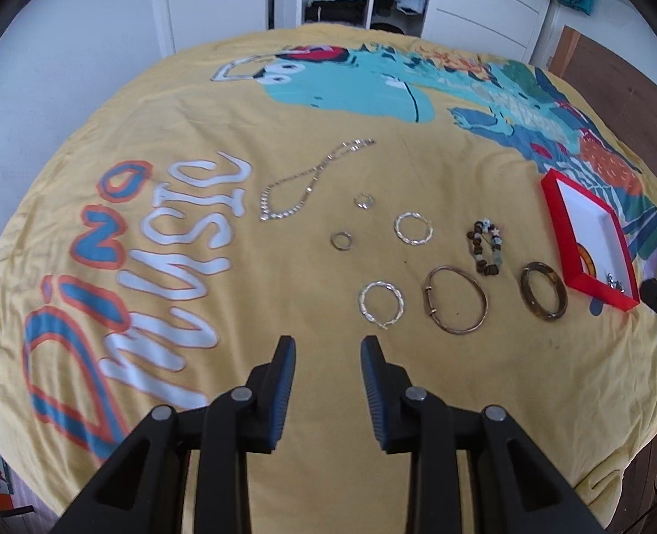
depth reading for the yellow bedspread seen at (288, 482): 0.142 metres.
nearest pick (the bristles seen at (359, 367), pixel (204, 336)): Bristles not visible.
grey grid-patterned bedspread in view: Nope.
